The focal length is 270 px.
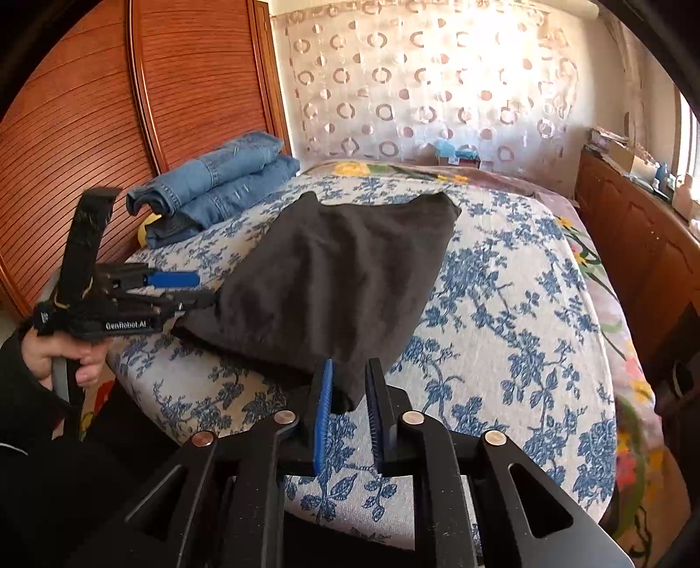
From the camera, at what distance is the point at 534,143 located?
4.589ft

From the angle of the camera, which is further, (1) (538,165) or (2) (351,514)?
(1) (538,165)

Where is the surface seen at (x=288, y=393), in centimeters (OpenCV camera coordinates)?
(-4.0, 6.4, 17.8)

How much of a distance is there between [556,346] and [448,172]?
4.326 ft

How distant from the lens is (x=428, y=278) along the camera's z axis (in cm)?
23.6

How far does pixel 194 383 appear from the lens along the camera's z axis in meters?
0.188

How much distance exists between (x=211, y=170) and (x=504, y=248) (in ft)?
1.419

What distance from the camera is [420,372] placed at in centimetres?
17.7

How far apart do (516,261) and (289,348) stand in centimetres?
24.3

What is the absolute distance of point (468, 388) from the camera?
0.531 ft

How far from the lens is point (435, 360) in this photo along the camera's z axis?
182mm

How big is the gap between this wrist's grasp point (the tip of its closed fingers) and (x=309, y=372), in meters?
0.055

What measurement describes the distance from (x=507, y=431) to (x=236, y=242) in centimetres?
37.5

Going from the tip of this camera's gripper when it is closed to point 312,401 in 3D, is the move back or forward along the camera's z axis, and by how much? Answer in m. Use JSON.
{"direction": "back", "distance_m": 0.043}

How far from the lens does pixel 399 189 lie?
1.396 ft

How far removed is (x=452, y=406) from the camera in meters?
0.155

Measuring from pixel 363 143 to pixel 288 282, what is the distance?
7.033 ft

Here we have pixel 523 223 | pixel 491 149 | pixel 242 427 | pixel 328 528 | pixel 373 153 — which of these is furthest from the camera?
pixel 373 153

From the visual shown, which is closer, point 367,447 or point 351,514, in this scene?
point 351,514

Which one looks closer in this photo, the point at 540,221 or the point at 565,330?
the point at 565,330

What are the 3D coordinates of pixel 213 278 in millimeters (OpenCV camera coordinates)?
(-161, -27, 302)

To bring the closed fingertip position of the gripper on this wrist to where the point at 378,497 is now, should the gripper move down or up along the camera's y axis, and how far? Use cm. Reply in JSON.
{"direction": "down", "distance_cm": 7.1}

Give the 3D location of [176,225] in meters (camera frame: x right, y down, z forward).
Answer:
(-0.277, -0.123, 0.374)

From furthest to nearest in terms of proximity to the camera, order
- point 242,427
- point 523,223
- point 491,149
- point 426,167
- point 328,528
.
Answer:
point 491,149, point 426,167, point 523,223, point 242,427, point 328,528

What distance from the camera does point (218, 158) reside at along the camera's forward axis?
0.376 metres

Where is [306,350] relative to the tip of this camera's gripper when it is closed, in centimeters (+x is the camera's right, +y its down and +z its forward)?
(-2.9, -0.1, 6.2)

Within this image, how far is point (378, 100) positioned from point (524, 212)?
1.940m
